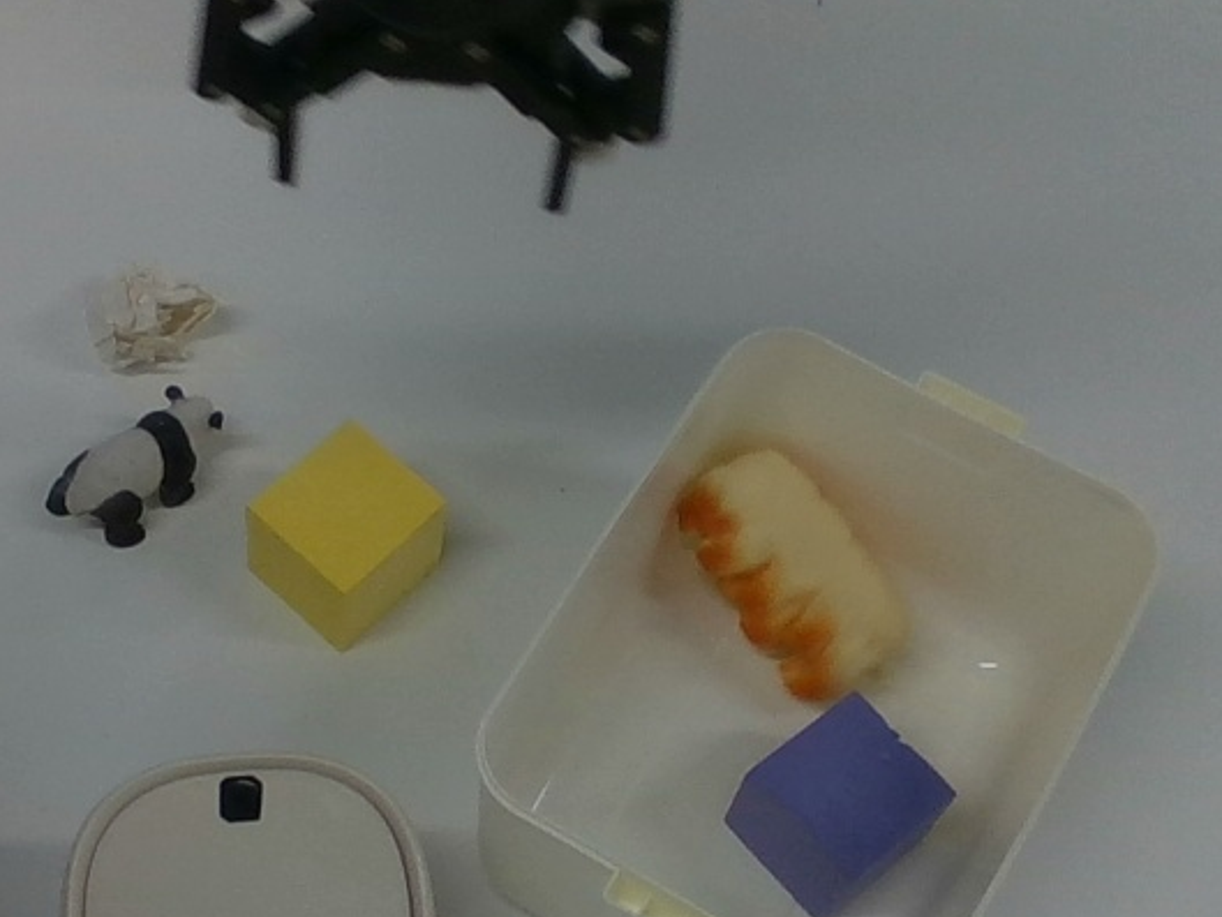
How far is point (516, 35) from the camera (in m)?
0.620
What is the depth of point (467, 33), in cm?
58.4
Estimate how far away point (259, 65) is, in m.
0.660
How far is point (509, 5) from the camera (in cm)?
57.8
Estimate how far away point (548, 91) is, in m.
0.638
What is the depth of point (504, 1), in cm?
57.5
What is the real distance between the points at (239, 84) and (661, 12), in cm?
13.8
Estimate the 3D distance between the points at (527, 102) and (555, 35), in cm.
2.6
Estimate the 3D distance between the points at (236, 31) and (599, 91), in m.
0.119
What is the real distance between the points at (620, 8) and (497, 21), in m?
0.051
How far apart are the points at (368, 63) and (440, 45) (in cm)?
2.3
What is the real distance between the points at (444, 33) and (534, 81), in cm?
5.8
